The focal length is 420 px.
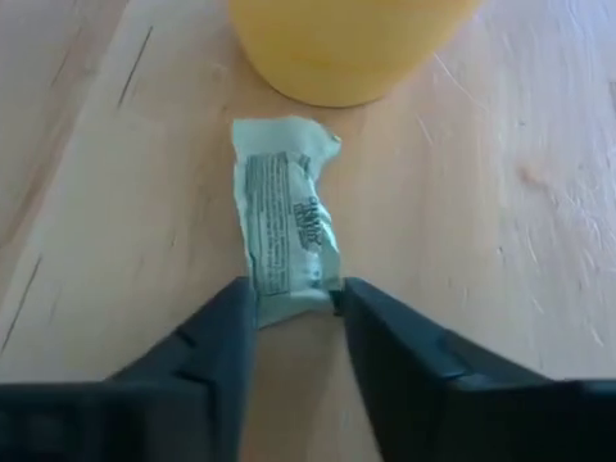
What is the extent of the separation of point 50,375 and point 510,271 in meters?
0.124

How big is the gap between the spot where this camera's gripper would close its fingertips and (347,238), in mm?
22

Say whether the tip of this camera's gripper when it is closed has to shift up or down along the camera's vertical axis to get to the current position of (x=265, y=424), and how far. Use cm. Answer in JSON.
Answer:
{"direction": "down", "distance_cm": 2.7}

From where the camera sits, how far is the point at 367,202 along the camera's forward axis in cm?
12.5

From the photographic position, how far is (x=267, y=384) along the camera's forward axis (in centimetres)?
10.1

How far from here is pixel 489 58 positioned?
0.155m

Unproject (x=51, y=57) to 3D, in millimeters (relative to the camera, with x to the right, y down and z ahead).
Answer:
(-84, -57, 128)

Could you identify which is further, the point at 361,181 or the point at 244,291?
the point at 361,181

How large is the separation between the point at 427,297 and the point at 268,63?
79 mm

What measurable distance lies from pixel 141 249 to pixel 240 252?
0.087 ft

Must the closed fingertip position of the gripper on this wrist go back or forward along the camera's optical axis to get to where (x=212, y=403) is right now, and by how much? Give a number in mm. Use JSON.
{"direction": "back", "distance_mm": 54}

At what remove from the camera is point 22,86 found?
4.79 inches

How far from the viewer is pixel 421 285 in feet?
0.384

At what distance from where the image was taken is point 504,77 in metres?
0.152

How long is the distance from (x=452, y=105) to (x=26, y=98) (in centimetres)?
13.7

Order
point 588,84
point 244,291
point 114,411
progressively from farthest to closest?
point 588,84 → point 244,291 → point 114,411

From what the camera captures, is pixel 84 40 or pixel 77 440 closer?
pixel 77 440

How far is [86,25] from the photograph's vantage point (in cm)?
13.5

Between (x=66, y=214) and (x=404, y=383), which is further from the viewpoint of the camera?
(x=66, y=214)

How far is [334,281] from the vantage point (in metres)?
0.103

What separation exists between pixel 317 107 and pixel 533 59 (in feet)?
0.275

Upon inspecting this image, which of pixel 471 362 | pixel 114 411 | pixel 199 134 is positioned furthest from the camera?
pixel 199 134

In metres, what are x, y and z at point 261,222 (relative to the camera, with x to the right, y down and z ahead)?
(-0.012, -0.002, 0.103)

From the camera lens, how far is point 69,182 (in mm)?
112

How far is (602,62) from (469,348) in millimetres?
145

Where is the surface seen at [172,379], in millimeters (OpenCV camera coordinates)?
(-19, 21, 56)

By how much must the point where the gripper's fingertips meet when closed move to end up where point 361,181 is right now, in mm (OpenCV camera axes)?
(16, -33, 17)
